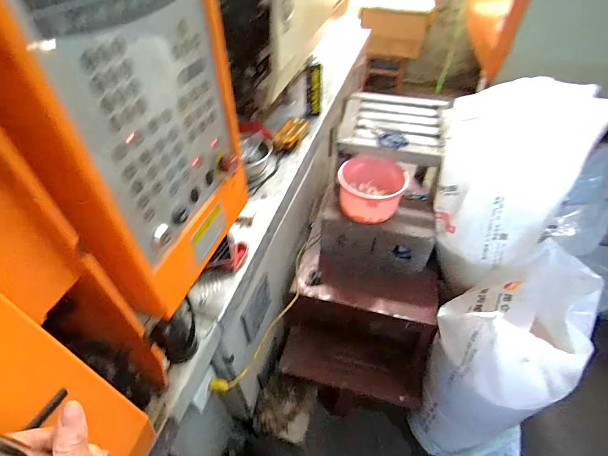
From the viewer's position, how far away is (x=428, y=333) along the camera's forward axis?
1001 millimetres

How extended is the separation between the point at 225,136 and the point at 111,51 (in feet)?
0.79

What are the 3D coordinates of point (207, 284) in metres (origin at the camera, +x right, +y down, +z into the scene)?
(-0.214, 0.125, 0.730)

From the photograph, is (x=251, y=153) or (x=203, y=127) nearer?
(x=203, y=127)

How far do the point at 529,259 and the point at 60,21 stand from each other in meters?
1.09

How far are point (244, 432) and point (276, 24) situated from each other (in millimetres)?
1315

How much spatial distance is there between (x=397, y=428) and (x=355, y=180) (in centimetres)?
91.1

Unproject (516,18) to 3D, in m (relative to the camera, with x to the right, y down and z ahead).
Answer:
(0.821, -0.810, 1.275)

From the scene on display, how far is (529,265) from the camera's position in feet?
3.04

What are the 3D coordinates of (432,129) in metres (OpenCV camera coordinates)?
(0.469, -0.359, 1.201)

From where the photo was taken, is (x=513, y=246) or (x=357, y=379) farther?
(x=357, y=379)

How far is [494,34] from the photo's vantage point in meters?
1.32

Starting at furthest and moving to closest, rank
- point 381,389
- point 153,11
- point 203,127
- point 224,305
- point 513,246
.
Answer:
point 381,389, point 513,246, point 224,305, point 203,127, point 153,11

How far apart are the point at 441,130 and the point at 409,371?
845mm

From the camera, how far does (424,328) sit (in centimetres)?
101.4

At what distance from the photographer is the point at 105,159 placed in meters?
0.33

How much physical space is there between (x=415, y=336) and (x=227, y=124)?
0.86m

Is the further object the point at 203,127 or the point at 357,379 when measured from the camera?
the point at 357,379

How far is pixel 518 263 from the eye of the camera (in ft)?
3.10

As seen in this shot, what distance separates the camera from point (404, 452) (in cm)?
117.9

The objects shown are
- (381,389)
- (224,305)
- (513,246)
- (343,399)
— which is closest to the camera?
(224,305)

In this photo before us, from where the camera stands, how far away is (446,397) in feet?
3.20

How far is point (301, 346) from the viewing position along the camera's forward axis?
1.24 meters
